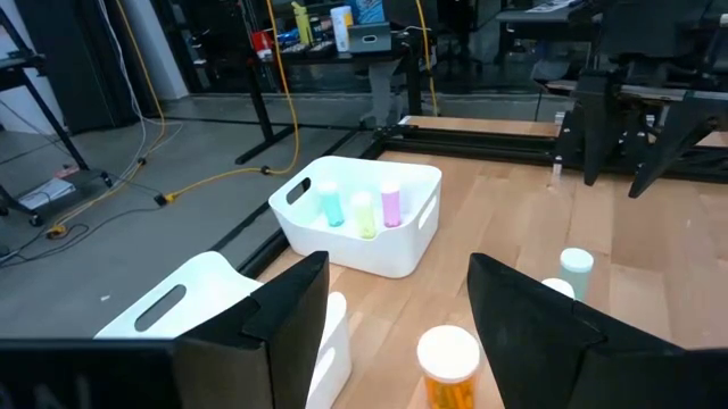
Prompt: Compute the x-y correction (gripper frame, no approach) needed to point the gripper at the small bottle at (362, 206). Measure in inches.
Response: Left by 0.7 inches, then down by 4.1 inches

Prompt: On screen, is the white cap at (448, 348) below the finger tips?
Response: Yep

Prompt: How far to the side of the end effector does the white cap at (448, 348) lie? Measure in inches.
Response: Right by 2.0 inches

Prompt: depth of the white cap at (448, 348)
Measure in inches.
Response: Approximately 10.9 inches

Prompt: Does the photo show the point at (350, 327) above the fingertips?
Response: Nope

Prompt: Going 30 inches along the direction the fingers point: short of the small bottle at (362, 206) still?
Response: Nope

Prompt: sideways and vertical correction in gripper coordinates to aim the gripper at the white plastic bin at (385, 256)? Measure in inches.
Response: Right by 0.3 inches, then down by 5.5 inches

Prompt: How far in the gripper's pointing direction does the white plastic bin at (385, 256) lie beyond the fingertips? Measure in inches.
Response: Approximately 11.1 inches

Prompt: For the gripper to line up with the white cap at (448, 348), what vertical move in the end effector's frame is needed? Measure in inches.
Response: Down by 5.5 inches

